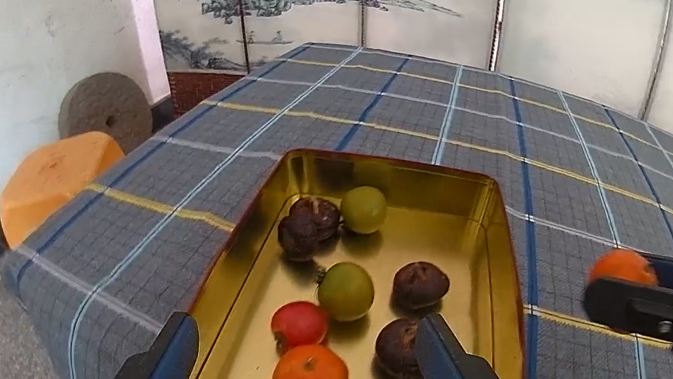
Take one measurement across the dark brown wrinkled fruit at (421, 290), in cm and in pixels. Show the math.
Physical size ≈ 3.0 cm
Edges: (421, 261), (421, 307)
Apparent size = 307 - 261 = 46 px
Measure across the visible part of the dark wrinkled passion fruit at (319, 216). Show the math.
Physical size ≈ 3.8 cm
Edges: (299, 199), (338, 231)
Apparent size = √((338 - 299)² + (231 - 199)²) = 50 px
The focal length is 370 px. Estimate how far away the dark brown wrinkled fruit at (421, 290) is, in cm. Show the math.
Depth = focal length · physical size / apparent size = 370 · 3.0 / 46 = 24.1 cm
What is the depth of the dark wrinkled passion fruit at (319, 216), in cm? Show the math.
Depth = focal length · physical size / apparent size = 370 · 3.8 / 50 = 28.1 cm
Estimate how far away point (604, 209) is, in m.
0.30
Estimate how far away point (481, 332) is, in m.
0.22
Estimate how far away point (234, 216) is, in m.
0.31
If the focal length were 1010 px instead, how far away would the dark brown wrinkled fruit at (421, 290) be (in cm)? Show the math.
Depth = focal length · physical size / apparent size = 1010 · 3.0 / 46 = 65.9 cm
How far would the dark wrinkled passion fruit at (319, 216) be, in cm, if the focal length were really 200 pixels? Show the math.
Depth = focal length · physical size / apparent size = 200 · 3.8 / 50 = 15.2 cm
